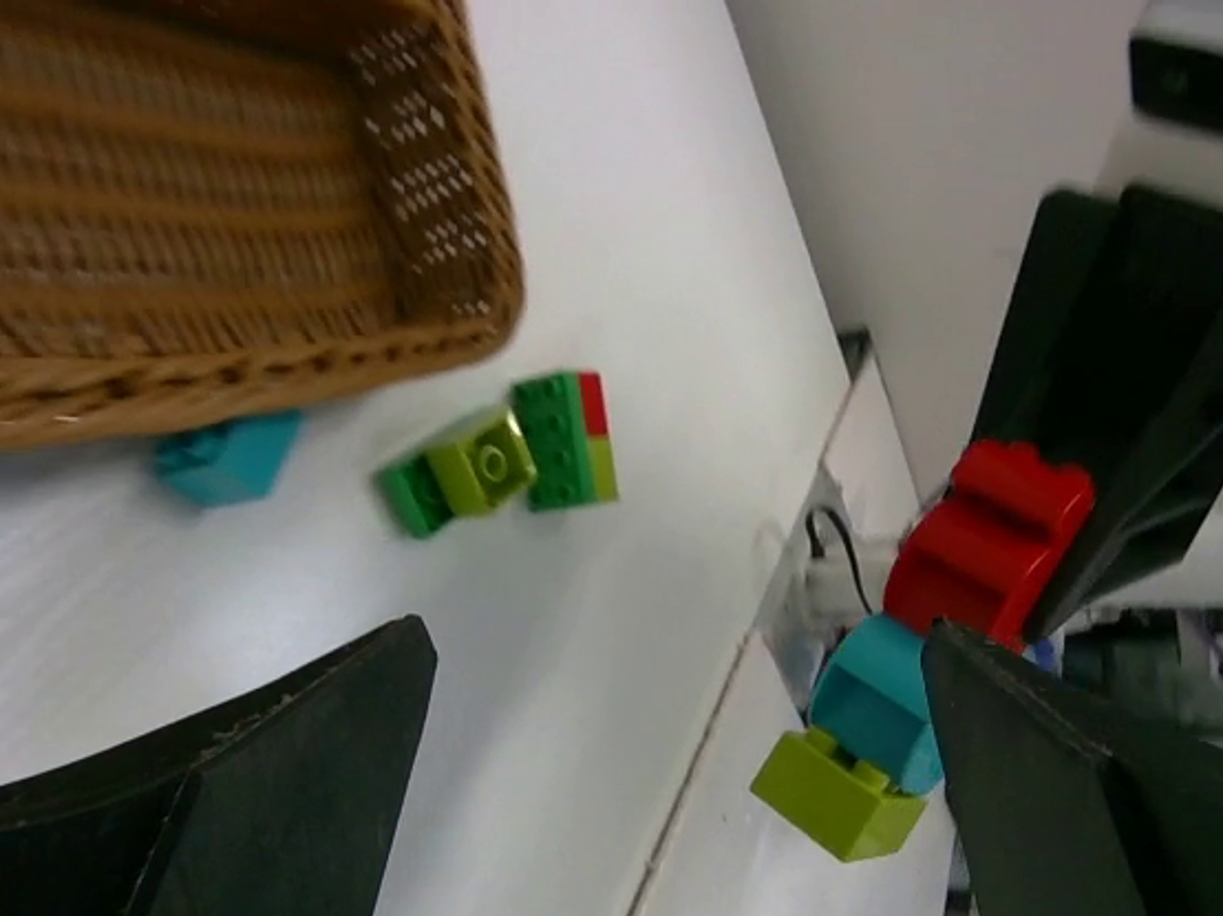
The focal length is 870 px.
The true width of the lime brick near (x=839, y=800) is 23 mm.
Measured in 3D, the distance from the blue brick near (x=221, y=464) to the red lego near (x=976, y=563) is 214 mm.
In this image, the depth of the red lego near (x=976, y=563) is roughly 223 mm.
